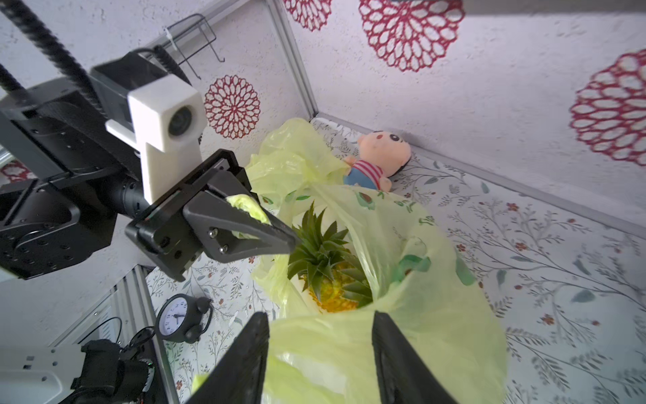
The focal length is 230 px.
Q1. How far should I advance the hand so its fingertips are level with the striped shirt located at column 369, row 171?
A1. 40.4cm.

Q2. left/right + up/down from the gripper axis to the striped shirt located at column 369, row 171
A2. 10.4cm right, 8.4cm down.

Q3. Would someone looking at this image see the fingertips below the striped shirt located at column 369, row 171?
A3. Yes.

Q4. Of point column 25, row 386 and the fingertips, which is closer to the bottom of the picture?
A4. Point column 25, row 386.

